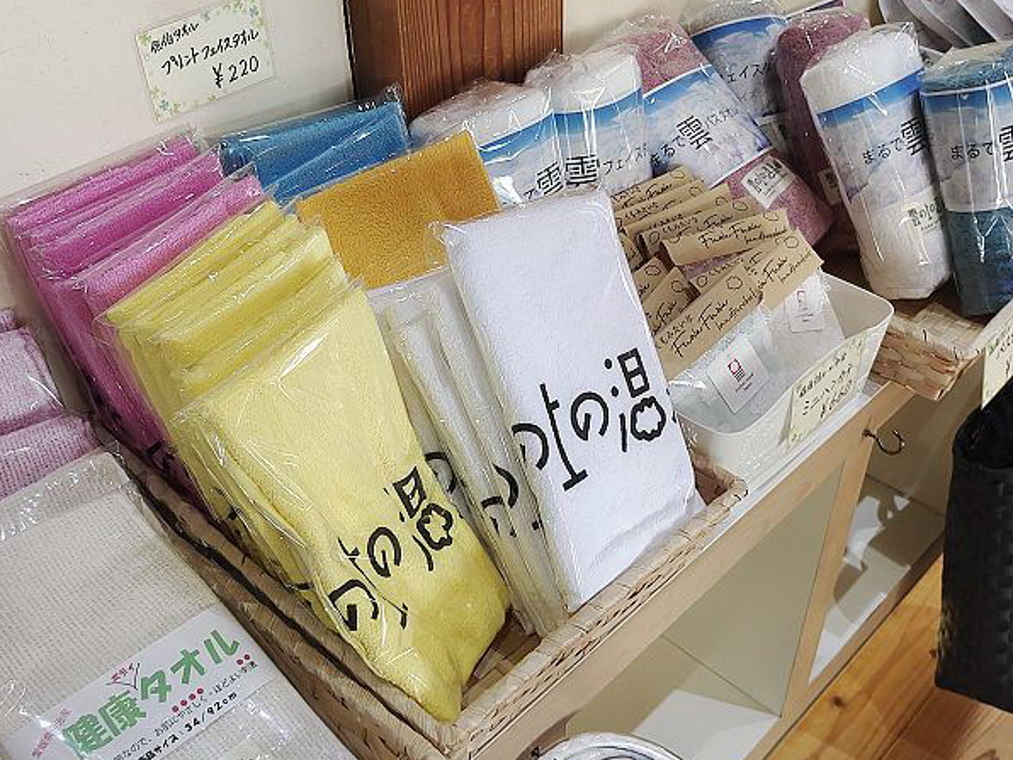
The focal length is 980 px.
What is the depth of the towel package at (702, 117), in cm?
82.6
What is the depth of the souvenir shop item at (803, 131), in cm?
89.8
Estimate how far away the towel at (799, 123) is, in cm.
89.8
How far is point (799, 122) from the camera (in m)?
0.85
